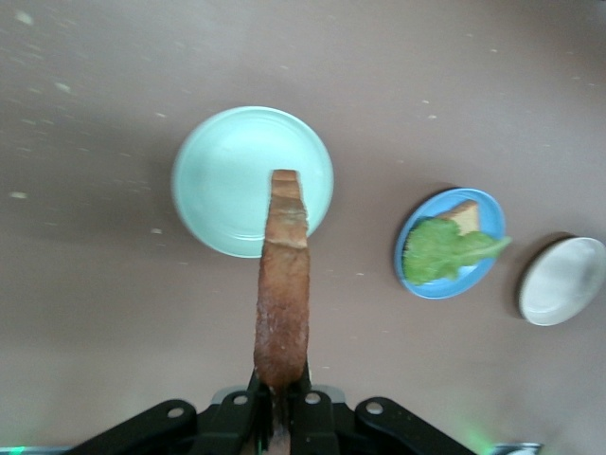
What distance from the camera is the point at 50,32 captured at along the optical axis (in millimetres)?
370

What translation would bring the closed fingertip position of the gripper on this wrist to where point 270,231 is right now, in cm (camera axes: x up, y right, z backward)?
(6.2, -0.3, 2.7)

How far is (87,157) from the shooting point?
16.62 inches

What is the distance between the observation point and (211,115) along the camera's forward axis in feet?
1.450

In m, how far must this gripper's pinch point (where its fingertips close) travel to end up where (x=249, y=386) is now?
0.037

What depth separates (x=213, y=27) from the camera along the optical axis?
1.334 feet

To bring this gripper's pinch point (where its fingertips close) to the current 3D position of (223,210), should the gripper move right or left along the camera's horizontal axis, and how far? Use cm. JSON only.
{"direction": "left", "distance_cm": 9.9}

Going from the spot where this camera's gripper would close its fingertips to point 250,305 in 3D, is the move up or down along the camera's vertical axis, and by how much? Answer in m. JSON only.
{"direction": "down", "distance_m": 0.052}

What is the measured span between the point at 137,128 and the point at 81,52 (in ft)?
0.294

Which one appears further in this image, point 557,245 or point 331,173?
point 557,245

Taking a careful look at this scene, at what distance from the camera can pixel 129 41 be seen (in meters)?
0.390

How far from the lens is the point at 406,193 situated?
0.563 m

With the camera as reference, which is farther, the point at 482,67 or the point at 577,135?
the point at 577,135

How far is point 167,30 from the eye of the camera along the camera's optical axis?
39.6 centimetres

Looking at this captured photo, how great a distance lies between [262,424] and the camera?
0.416ft

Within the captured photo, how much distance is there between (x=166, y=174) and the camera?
454 mm

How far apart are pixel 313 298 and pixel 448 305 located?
27.0 centimetres

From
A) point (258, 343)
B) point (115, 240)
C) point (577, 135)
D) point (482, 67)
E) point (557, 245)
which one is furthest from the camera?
point (557, 245)

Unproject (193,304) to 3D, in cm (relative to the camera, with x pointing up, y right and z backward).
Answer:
(-10.7, -16.4, -53.6)

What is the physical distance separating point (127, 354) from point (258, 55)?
1.492 feet

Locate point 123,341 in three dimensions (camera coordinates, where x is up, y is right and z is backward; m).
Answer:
(-0.160, -0.265, -0.529)

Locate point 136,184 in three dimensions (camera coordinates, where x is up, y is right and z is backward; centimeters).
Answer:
(5.8, -20.8, -44.9)

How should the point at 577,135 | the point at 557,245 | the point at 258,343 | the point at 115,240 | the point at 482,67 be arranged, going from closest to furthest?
the point at 258,343 < the point at 115,240 < the point at 482,67 < the point at 577,135 < the point at 557,245

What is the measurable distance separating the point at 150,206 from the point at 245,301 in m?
0.199

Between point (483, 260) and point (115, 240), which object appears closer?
point (115, 240)

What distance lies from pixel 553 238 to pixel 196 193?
0.650m

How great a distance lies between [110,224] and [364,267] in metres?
0.373
